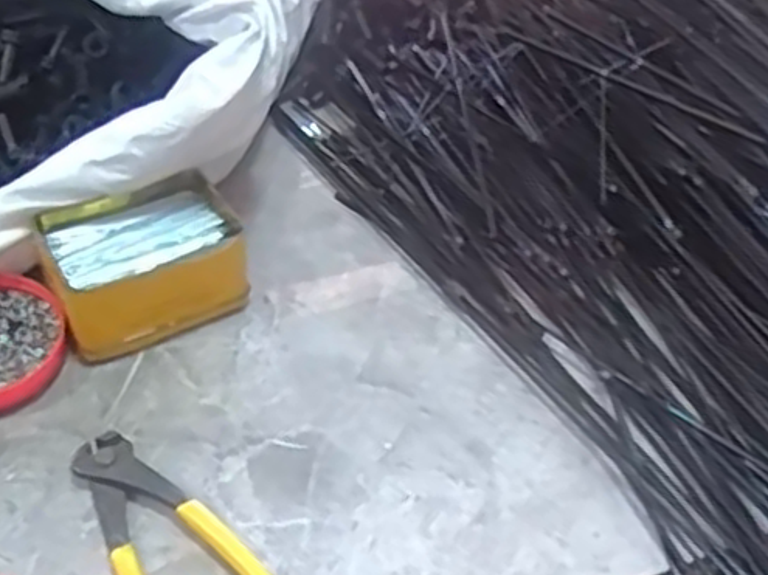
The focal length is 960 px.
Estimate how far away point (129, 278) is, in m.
0.547
